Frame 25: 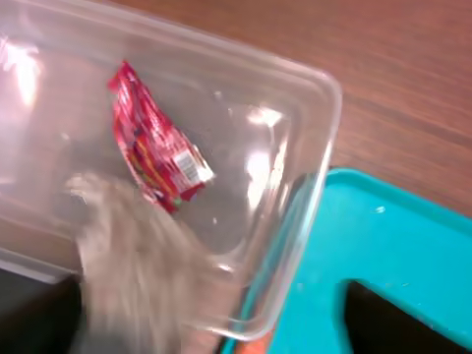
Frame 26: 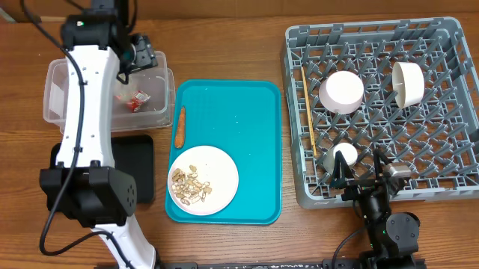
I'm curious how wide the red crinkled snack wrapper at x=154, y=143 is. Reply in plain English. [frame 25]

Probably around 5.0 cm.

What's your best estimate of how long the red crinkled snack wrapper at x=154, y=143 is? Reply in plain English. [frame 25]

It's 10.5 cm long.

